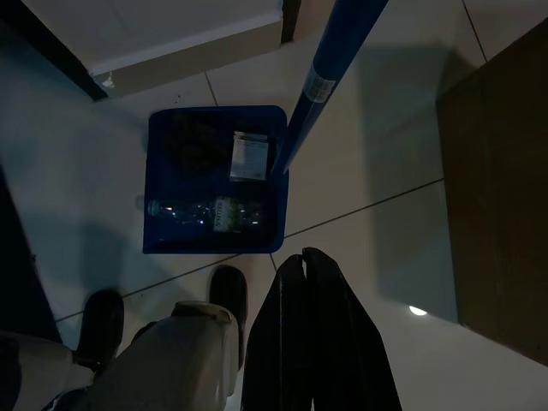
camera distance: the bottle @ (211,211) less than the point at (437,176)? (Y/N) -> Y
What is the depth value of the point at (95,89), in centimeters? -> About 61 cm from the camera.
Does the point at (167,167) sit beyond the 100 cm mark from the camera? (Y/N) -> N
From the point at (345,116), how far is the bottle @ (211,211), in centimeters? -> About 33 cm, straight-line.
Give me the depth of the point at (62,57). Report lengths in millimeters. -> I'd say 506 mm.
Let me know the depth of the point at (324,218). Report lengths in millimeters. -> About 682 mm from the camera.
